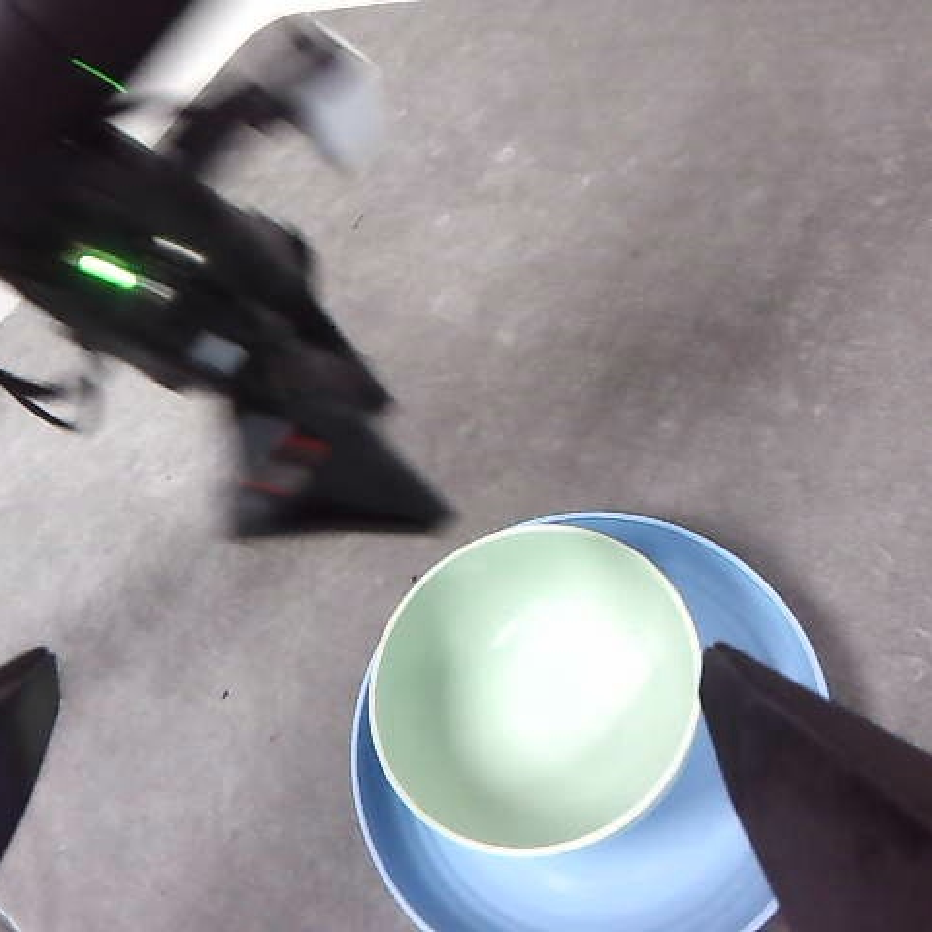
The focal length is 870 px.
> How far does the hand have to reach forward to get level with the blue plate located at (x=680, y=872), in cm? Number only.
15.3
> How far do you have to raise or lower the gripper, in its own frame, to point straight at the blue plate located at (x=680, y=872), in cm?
down by 19.6
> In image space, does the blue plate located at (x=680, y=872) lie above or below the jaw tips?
Below.
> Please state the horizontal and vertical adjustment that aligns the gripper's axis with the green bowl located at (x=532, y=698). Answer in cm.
right by 7.0, down by 17.2
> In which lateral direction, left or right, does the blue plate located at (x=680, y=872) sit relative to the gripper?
right
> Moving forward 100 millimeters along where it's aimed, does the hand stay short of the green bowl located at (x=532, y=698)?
Yes.
